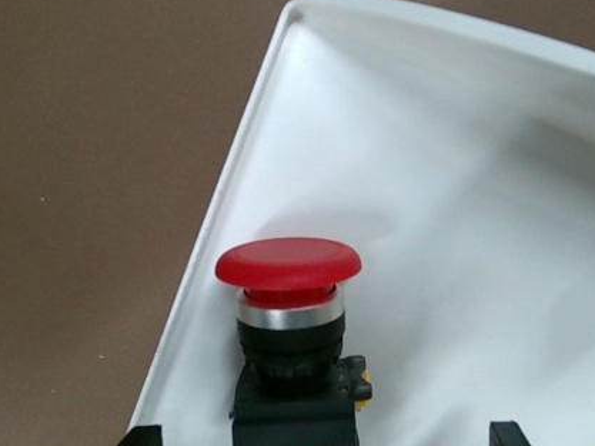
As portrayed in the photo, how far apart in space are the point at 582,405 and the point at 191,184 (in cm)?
22.3

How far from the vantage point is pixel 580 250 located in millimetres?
172

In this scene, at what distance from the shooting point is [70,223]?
1.050 ft

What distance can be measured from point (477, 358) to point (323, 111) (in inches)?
3.76

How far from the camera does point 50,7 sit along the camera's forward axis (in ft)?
1.00

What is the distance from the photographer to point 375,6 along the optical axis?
0.423 ft

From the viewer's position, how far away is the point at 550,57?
4.29 inches

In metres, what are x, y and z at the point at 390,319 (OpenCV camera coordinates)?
(0.030, 0.032, 0.177)

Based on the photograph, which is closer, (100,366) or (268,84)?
(268,84)

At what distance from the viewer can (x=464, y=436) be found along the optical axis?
0.18 m

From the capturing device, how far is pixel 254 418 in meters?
0.15

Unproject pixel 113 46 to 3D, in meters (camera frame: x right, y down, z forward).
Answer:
(-0.096, -0.093, 0.305)

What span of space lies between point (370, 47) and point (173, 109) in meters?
0.18

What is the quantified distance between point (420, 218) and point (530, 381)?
0.07 metres

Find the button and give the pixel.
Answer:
(290, 359)

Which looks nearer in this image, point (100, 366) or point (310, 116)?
point (310, 116)

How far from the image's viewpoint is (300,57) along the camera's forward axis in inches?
6.29

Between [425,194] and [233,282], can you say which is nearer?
[233,282]
